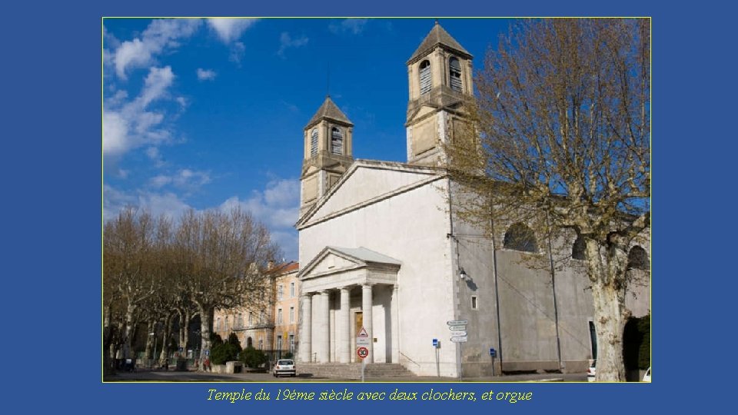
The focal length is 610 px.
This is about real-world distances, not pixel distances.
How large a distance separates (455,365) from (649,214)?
11281 millimetres

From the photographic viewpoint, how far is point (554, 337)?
97.0 ft

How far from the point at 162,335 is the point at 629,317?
53500 mm

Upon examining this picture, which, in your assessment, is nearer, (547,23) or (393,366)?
(547,23)

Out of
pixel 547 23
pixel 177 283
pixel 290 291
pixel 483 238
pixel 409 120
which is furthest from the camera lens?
pixel 290 291

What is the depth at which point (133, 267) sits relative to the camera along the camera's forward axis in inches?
1462

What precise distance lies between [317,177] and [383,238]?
440 inches

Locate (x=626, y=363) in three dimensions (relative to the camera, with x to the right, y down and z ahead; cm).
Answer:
(923, 557, 2189)

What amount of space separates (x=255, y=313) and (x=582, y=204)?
31390 mm

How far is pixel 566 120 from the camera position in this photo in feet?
60.0

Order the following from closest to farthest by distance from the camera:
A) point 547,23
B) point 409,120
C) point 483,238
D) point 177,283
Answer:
point 547,23 → point 483,238 → point 409,120 → point 177,283

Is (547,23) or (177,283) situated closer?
(547,23)

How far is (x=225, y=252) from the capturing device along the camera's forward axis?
135 ft

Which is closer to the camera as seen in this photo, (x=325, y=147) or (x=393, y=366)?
(x=393, y=366)

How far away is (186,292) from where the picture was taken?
41.9 m

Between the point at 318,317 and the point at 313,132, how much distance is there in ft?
50.2

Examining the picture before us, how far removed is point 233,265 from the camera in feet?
135

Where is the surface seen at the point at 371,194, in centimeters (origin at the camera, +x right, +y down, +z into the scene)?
(15, -69, 3312)

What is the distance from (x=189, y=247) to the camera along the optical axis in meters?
40.6

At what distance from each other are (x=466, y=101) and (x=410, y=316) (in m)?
11.5

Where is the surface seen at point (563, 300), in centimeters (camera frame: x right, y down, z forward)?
(977, 466, 3080)

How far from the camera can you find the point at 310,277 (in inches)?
1289

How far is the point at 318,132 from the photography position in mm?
42281
